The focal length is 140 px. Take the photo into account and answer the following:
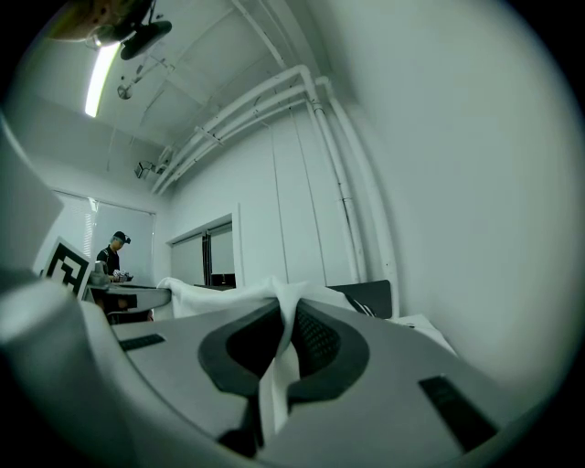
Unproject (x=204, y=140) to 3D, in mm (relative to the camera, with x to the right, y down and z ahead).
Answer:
(-1223, -1272, 1507)

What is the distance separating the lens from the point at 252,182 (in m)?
1.356

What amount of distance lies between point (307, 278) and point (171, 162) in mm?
2515

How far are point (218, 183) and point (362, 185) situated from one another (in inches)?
65.83

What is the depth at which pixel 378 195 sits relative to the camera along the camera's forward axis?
0.812m

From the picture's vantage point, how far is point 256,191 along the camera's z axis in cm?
131.7

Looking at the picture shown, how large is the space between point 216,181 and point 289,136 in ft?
3.651

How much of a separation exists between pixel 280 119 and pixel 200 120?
142.7cm

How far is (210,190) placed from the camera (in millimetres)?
1680

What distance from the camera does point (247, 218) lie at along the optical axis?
1326mm

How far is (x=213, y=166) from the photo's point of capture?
174.8 cm

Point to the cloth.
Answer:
(272,374)

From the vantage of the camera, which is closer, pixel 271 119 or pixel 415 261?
pixel 415 261

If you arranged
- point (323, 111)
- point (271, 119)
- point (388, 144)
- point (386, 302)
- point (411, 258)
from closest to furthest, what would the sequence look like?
point (386, 302) → point (411, 258) → point (388, 144) → point (323, 111) → point (271, 119)

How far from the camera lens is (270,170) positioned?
50.41 inches

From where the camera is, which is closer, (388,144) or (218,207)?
(388,144)

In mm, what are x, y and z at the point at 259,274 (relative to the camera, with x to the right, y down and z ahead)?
(-303, 379, 1190)

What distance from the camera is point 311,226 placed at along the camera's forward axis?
1.046 meters
